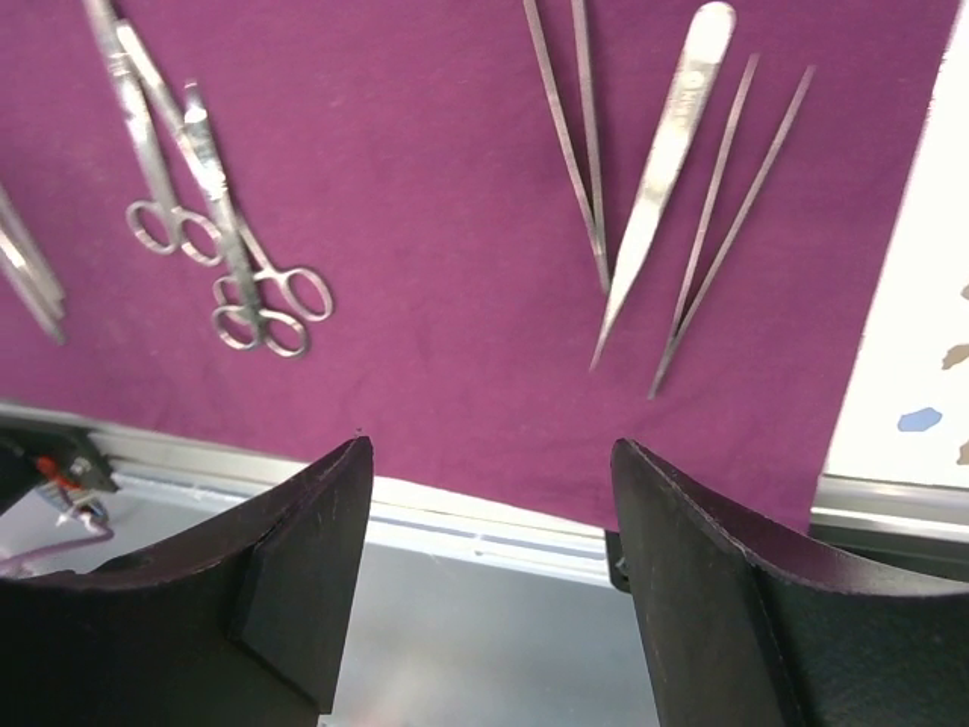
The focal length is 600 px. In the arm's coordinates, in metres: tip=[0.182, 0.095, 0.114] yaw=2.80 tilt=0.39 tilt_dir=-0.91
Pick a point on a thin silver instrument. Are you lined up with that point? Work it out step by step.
Thin silver instrument: at (712, 29)
Spot straight below the gripper: (584, 258)
Gap right in the image ~ 0.031 m
Gap up in the image ~ 0.080 m
Image right, in the arm's axes = (cos(yaw), sin(yaw)) = (cos(2.80), sin(2.80)) = (-0.942, 0.335)
Image up, in the arm's axes = (-sin(yaw), cos(yaw)) = (-0.335, -0.942)
Move = gap right * image right + gap up * image up = 0.031 * (-0.942, 0.335) + 0.080 * (-0.335, -0.942) = (-0.056, -0.065) m
Target = tip + move = (0.182, 0.095) + (-0.056, -0.065) = (0.126, 0.030) m
Length of the move = sqrt((-0.056)**2 + (-0.065)**2) = 0.086 m
Lined up (within 0.02 m)? 0.086 >= 0.02, so no
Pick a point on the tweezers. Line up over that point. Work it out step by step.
Tweezers: at (591, 197)
Spot straight below the gripper: (584, 258)
Gap right in the image ~ 0.001 m
Gap up in the image ~ 0.025 m
Image right, in the arm's axes = (cos(yaw), sin(yaw)) = (cos(2.80), sin(2.80)) = (-0.942, 0.335)
Image up, in the arm's axes = (-sin(yaw), cos(yaw)) = (-0.335, -0.942)
Move = gap right * image right + gap up * image up = 0.001 * (-0.942, 0.335) + 0.025 * (-0.335, -0.942) = (-0.009, -0.023) m
Target = tip + move = (0.182, 0.095) + (-0.009, -0.023) = (0.173, 0.072) m
Length of the move = sqrt((-0.009)**2 + (-0.023)**2) = 0.025 m
Lined up already (within 0.02 m)? 0.025 >= 0.02, so no
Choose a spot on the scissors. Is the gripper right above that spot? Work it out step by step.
Scissors: at (162, 205)
Spot straight below the gripper: (584, 258)
Gap right in the image ~ -0.202 m
Gap up in the image ~ -0.004 m
Image right, in the arm's axes = (cos(yaw), sin(yaw)) = (cos(2.80), sin(2.80)) = (-0.942, 0.335)
Image up, in the arm's axes = (-sin(yaw), cos(yaw)) = (-0.335, -0.942)
Move = gap right * image right + gap up * image up = -0.202 * (-0.942, 0.335) + (-0.004) * (-0.335, -0.942) = (0.192, -0.064) m
Target = tip + move = (0.182, 0.095) + (0.192, -0.064) = (0.374, 0.031) m
Length of the move = sqrt(0.192**2 + (-0.064)**2) = 0.202 m
Lined up (within 0.02 m)? 0.202 >= 0.02, so no
